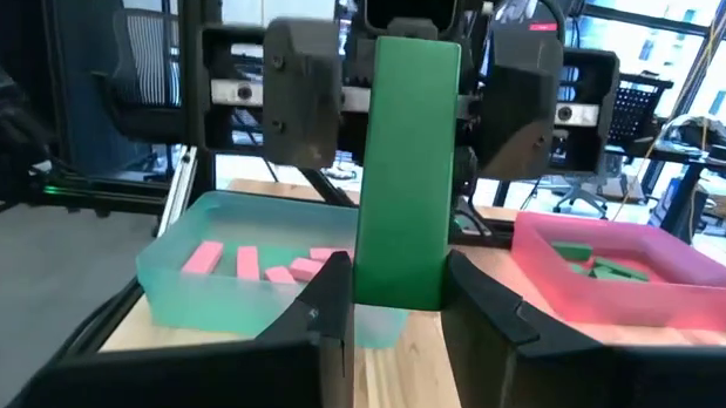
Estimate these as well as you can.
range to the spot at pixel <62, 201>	55.4 centimetres.
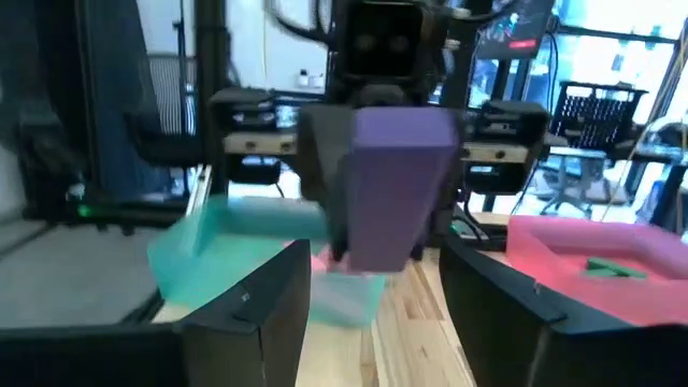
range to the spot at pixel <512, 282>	7.7 centimetres.
